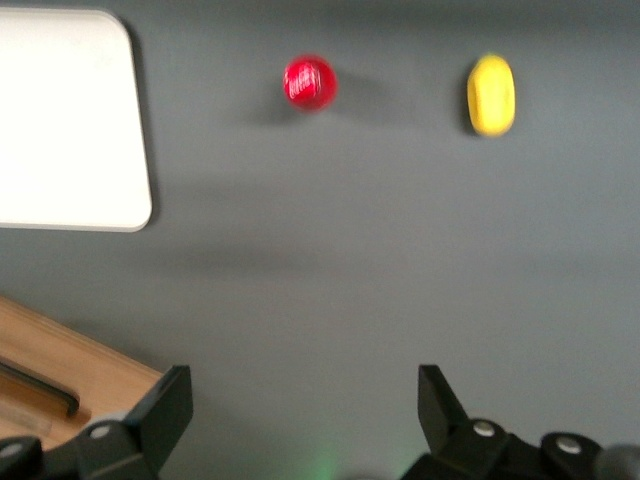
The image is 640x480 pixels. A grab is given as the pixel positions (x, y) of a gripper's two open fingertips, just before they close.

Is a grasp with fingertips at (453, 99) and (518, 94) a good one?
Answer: Yes

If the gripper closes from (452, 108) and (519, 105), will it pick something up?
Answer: Yes

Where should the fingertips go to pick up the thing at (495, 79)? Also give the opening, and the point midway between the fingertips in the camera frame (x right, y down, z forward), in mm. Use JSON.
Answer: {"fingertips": [[452, 112], [521, 85]], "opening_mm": 83, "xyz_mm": [189, -166, 447]}

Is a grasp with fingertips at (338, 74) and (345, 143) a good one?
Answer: No

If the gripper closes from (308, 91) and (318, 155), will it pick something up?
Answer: No

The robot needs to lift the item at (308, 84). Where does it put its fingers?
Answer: [[291, 115], [331, 52]]

